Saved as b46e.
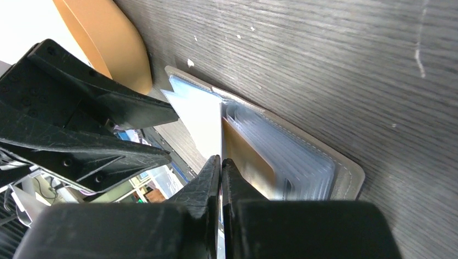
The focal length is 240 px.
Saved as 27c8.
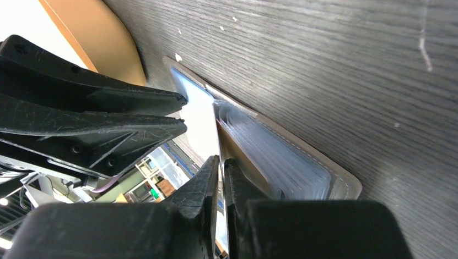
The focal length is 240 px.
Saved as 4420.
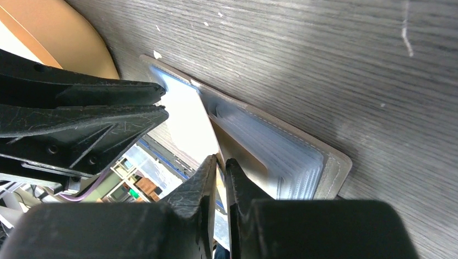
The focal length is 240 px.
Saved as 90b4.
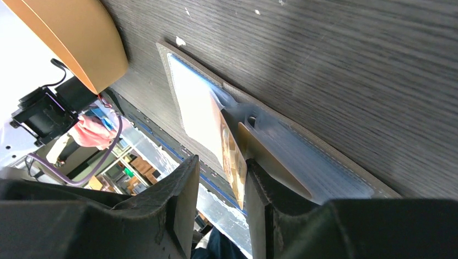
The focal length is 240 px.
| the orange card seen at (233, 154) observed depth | 14.7 centimetres |
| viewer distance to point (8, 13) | 57.1 centimetres |
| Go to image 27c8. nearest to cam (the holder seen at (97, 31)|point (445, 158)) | Point (445, 158) |
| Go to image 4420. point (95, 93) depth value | 16.8 centimetres |
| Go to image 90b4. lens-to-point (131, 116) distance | 44.8 centimetres |
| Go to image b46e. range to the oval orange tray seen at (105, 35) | 21.0 centimetres |
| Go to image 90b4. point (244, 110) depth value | 12.8 centimetres |
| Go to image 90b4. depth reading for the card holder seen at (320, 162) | 11.1 centimetres |
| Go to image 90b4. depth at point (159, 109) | 28.4 centimetres |
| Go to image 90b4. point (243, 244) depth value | 57.3 centimetres |
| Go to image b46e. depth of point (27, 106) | 17.2 centimetres |
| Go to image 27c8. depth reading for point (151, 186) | 436.9 centimetres |
